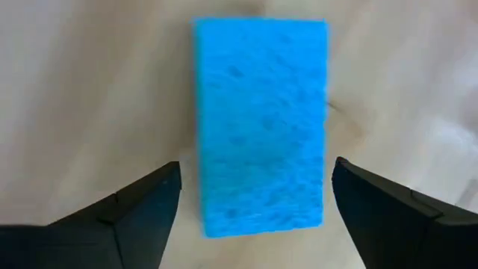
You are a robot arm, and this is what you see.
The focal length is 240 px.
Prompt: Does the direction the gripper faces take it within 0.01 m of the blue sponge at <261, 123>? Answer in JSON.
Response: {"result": false}

